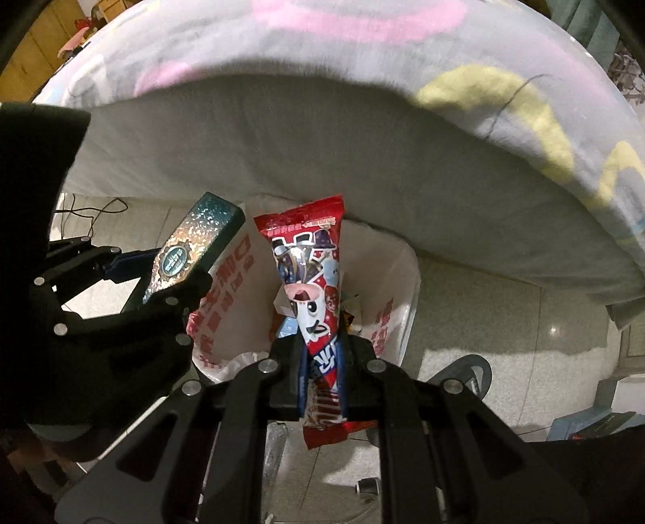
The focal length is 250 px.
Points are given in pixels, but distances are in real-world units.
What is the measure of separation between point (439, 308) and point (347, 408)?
1.513ft

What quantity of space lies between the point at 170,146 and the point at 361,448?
1.823 ft

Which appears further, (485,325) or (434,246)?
(485,325)

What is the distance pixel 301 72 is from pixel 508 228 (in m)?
0.166

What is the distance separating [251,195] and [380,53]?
0.231 meters

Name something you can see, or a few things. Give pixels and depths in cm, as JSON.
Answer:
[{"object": "red snack wrapper", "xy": [313, 290], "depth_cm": 9.5}, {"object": "white-lined bin", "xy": [407, 290], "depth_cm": 25.9}, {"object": "bed", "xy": [323, 153], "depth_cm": 14.5}]

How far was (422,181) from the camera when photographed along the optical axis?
0.138 meters

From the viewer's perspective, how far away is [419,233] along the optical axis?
0.233m

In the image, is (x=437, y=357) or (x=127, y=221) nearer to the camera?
(x=437, y=357)

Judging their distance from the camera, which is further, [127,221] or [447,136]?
[127,221]

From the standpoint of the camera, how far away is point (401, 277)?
0.277 meters

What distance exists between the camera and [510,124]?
0.068 metres

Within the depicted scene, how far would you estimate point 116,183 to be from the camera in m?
0.251

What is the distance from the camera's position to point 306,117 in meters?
0.112

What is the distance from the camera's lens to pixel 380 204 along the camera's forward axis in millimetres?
200

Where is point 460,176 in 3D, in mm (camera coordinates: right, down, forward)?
(75, -45, 115)

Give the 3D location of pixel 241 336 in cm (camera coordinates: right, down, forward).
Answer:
(-11.9, 11.4, 33.6)

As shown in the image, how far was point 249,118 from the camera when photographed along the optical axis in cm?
11.8
